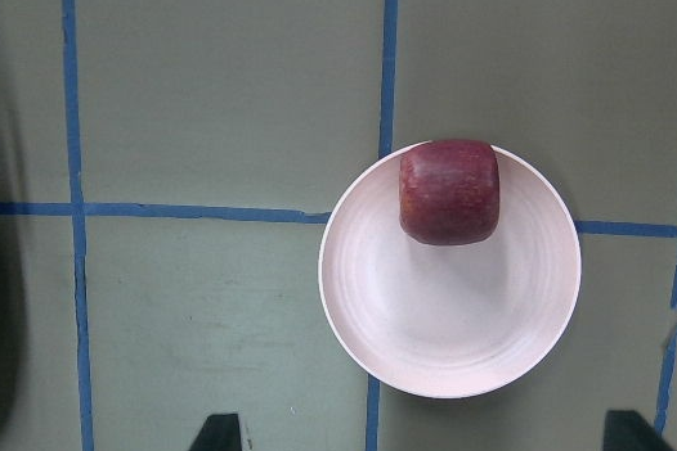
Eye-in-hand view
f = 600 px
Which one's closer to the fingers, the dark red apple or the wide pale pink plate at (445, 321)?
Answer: dark red apple
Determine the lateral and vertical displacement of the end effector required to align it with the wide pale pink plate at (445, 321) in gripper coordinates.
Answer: right 36 mm / down 58 mm
